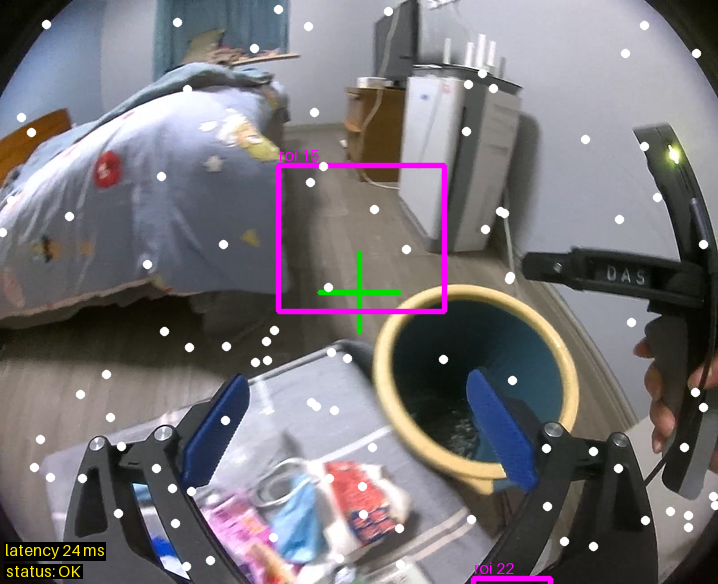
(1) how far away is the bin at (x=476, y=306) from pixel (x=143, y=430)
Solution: 46.5 centimetres.
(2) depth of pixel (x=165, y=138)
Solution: 31.8 centimetres.
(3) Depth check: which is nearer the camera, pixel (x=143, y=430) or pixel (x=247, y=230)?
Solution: Pixel (x=143, y=430).
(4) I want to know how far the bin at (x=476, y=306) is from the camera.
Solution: 36.7 centimetres.
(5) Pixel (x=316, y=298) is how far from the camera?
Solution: 71.3 centimetres.
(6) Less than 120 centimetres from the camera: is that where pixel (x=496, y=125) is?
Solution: Yes.
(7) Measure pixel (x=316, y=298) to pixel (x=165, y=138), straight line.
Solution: 52.3 centimetres.
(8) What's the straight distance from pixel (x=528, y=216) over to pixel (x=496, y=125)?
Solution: 30.2 centimetres.
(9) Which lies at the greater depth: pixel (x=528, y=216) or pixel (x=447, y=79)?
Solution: Pixel (x=528, y=216).
